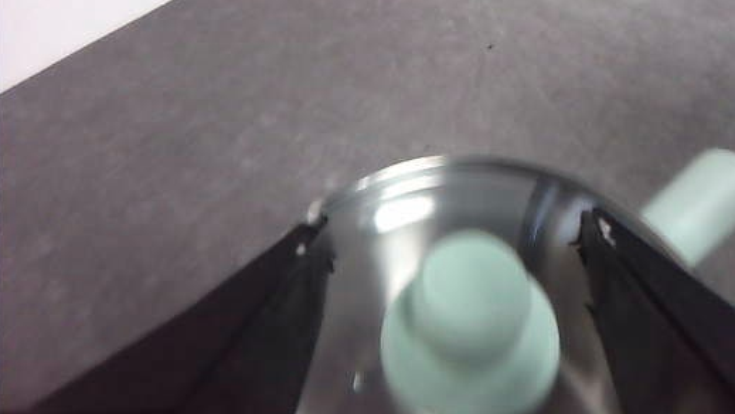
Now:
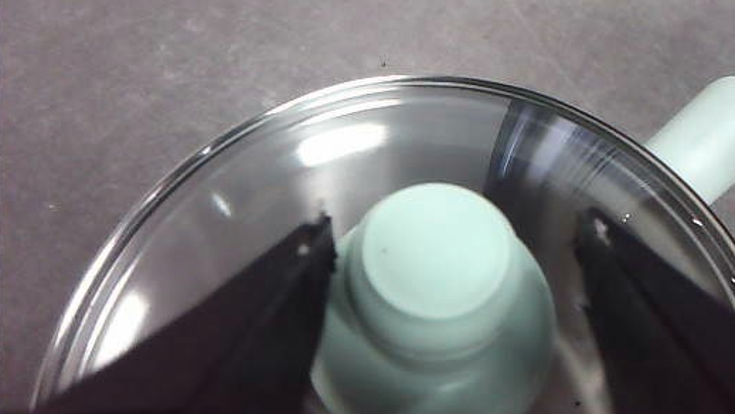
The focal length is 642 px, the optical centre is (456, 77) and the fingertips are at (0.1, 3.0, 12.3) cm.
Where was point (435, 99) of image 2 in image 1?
[472, 178]
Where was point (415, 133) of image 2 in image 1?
[458, 205]
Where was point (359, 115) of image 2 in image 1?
[415, 191]
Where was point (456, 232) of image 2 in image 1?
[487, 269]
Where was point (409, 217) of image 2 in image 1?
[456, 259]
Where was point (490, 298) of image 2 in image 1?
[512, 316]
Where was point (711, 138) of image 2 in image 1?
[696, 204]
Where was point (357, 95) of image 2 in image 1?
[406, 174]
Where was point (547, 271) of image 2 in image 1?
[556, 310]
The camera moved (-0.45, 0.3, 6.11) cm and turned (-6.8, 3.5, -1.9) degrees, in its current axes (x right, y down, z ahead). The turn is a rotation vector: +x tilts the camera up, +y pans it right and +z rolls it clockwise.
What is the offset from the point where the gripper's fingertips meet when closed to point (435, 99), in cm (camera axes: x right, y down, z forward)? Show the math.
In image 1: (472, 178)
Lens distortion: small
Corrected for the turn = (472, 178) rotated by (6.8, -3.5, 1.9) degrees = (431, 101)
Shift in x = 431 − 435 = -4 px, too small to triangulate
Depth by eye ≈ 19.5 cm
Right of the camera = (x − centre x) × depth / focal length = (435 − 456) × 19.5 / 642 = -0.6 cm
Down from the camera = (y − centre y) × depth / focal length = (99 − 77) × 19.5 / 642 = 0.7 cm
Offset = (right, down, depth) − fingertips = (-0.6, 0.7, 19.5) − (0.1, 3.0, 12.3) = (-0.7, -2.3, 7.2) cm
Between the fingers? no
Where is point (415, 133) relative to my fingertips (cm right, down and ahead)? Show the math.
In image 1: (458, 205)
Lens distortion: small
Corrected for the turn = (458, 205) rotated by (6.8, -3.5, 1.9) degrees = (416, 127)
Shift in y = 127 − 133 = -6 px, too small to triangulate
Depth by eye ≈ 19.3 cm
Right of the camera = (x − centre x) × depth / focal length = (415 − 456) × 19.3 / 642 = -1.2 cm
Down from the camera = (y − centre y) × depth / focal length = (133 − 77) × 19.3 / 642 = 1.7 cm
Offset = (right, down, depth) − fingertips = (-1.2, 1.7, 19.3) − (0.1, 3.0, 12.3) = (-1.3, -1.3, 7.0) cm
Between the fingers? no
